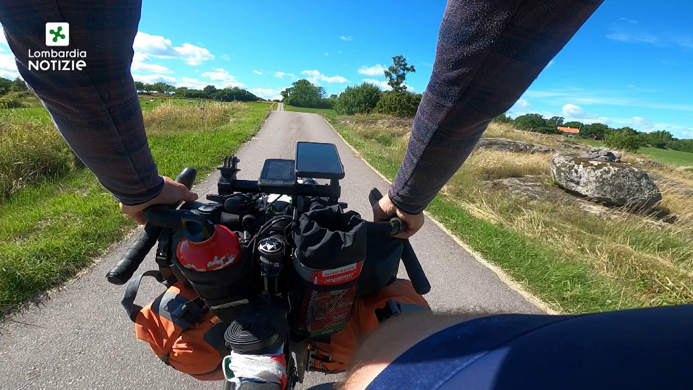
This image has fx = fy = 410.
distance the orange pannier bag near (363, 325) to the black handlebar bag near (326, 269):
19 centimeters.
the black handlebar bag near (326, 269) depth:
55 centimeters.
